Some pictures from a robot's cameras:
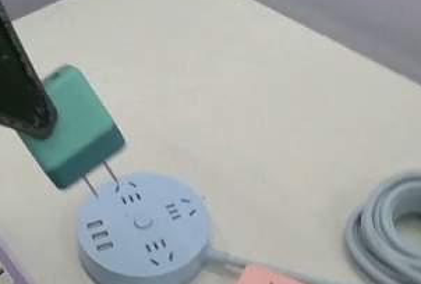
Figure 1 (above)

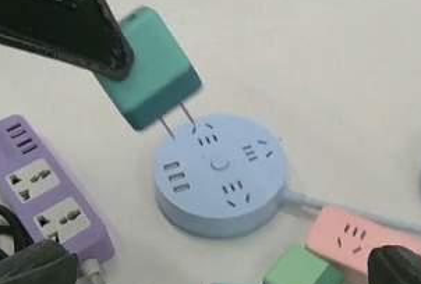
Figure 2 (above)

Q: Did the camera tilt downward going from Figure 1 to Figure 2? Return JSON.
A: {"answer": "yes"}
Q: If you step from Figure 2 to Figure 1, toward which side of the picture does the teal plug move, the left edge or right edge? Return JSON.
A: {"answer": "left edge"}
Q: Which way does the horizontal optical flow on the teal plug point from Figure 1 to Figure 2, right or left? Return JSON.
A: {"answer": "right"}
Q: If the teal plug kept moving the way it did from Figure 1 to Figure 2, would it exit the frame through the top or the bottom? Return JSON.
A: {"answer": "the top"}
